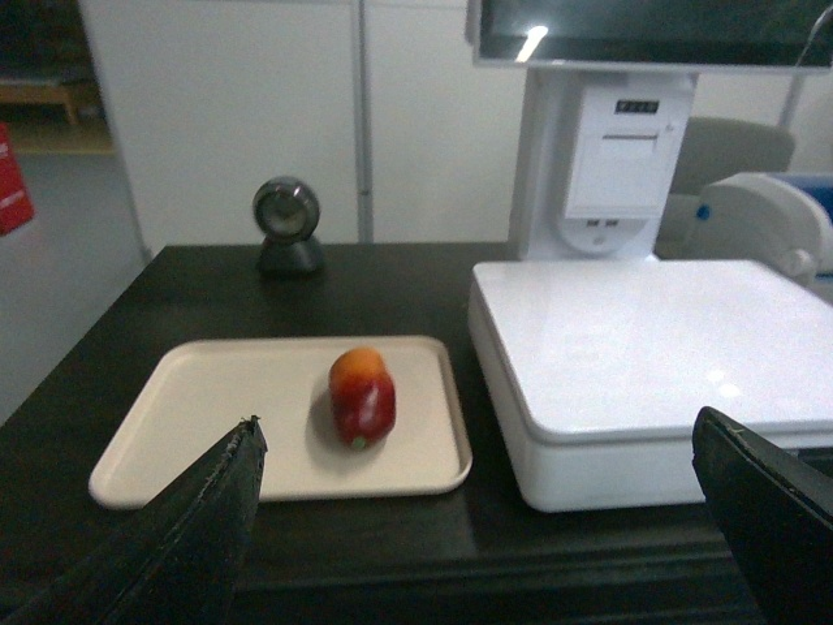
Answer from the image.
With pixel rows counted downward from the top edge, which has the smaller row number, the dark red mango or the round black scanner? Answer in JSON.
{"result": "the round black scanner"}
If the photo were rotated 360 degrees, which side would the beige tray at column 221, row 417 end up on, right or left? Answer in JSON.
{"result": "left"}
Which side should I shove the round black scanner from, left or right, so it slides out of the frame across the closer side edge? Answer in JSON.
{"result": "right"}
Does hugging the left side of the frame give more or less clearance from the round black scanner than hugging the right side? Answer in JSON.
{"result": "less"}
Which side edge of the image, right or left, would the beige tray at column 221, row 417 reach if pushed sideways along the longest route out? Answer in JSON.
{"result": "right"}
